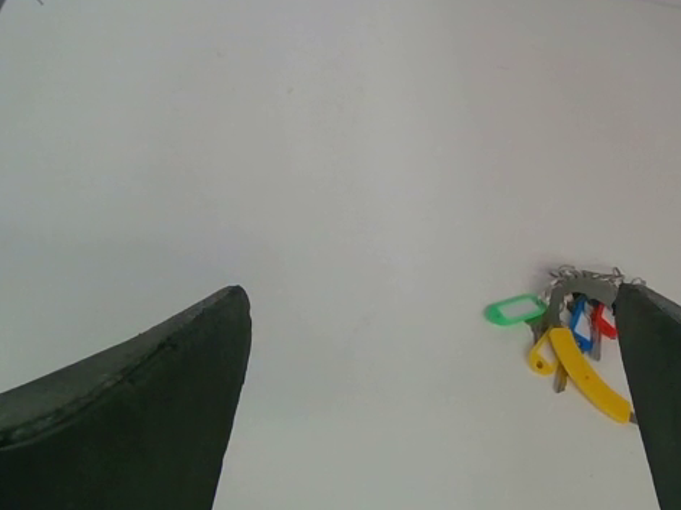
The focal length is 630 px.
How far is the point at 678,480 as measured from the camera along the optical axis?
10.5cm

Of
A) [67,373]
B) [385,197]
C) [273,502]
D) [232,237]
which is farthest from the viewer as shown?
[385,197]

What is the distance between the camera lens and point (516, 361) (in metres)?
0.433

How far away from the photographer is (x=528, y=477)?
0.391 metres

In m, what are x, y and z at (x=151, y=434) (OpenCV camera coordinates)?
(-0.029, 0.028, 0.104)

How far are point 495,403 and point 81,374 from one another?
35.7 centimetres

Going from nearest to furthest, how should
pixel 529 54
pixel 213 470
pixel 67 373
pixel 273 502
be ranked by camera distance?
pixel 67 373
pixel 213 470
pixel 273 502
pixel 529 54

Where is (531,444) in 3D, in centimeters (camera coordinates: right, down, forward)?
(12.6, 12.5, 40.2)

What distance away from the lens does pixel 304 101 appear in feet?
1.781

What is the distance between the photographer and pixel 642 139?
58.0 centimetres

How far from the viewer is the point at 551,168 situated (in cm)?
54.1

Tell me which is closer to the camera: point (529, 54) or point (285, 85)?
point (285, 85)

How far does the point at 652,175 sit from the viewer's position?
0.554 metres

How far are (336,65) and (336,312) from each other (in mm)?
253

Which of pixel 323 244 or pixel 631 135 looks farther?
pixel 631 135

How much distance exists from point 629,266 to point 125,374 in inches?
18.88

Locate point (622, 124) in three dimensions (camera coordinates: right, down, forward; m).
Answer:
(0.283, -0.131, 0.588)

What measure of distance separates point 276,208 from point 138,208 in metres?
0.095

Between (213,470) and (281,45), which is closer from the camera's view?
(213,470)

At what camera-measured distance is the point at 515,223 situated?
0.502m

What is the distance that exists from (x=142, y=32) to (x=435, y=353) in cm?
37.5

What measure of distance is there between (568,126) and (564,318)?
0.714 ft

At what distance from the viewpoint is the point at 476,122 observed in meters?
0.559
